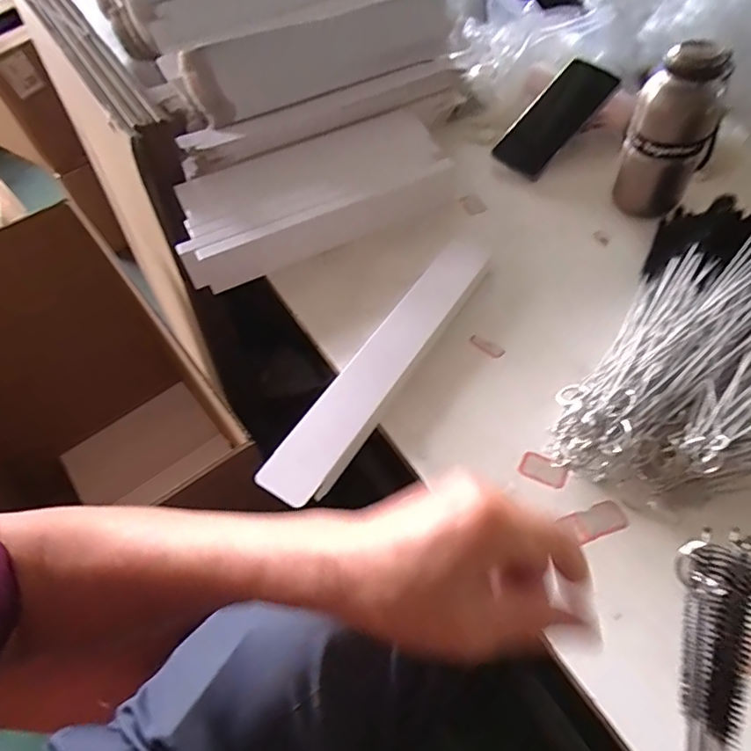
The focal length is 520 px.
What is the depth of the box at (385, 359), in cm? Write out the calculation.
Edges: (484, 250), (278, 499)
Actual span across the line of sight ~ 30.6 cm
Apparent span = sqrt((484 - 278)**2 + (499 - 250)**2) = 323 px
Depth = focal length * actual span / apparent span = 520 * 30.6 / 323 = 49.3 cm
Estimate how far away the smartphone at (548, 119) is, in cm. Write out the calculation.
Edges: (600, 67), (509, 169)
Actual span across the line of sight ~ 17.3 cm
Apparent span = sqrt((600 - 509)**2 + (169 - 67)**2) = 137 px
Depth = focal length * actual span / apparent span = 520 * 17.3 / 137 = 65.7 cm
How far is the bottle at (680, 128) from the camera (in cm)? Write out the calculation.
Edges: (702, 39), (644, 218)
Actual span across the line of sight ~ 19.6 cm
Apparent span = sqrt((702 - 644)**2 + (218 - 39)**2) = 188 px
Depth = focal length * actual span / apparent span = 520 * 19.6 / 188 = 54.2 cm
